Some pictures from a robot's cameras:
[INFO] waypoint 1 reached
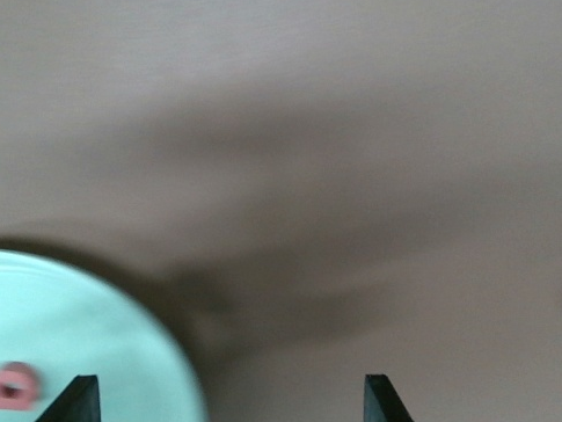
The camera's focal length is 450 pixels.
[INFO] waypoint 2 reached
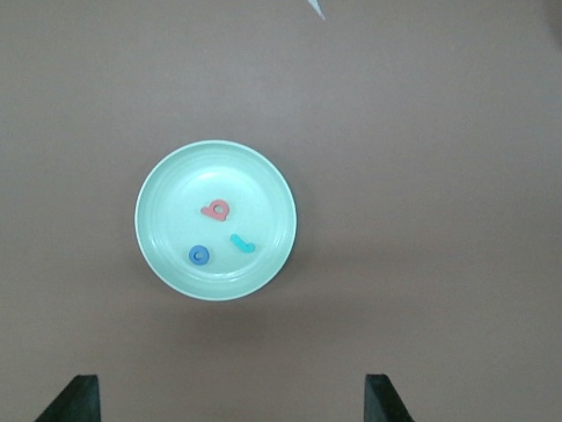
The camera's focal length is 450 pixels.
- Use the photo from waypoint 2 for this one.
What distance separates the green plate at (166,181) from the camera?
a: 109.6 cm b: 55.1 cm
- b
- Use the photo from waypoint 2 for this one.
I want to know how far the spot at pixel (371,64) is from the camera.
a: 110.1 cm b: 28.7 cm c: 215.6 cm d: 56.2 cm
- d
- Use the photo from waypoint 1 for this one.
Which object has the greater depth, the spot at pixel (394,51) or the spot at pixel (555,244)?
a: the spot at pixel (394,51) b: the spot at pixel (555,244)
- b
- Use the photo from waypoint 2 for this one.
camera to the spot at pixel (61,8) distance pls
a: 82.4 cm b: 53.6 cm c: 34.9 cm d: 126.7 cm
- b
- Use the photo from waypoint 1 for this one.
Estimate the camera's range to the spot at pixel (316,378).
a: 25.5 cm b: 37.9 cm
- a
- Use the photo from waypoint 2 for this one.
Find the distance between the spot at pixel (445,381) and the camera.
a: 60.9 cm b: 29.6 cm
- a
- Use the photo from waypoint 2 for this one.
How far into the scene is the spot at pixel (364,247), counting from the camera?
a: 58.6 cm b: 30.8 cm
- a
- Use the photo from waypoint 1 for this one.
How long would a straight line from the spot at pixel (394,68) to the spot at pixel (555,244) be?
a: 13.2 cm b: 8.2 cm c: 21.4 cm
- a
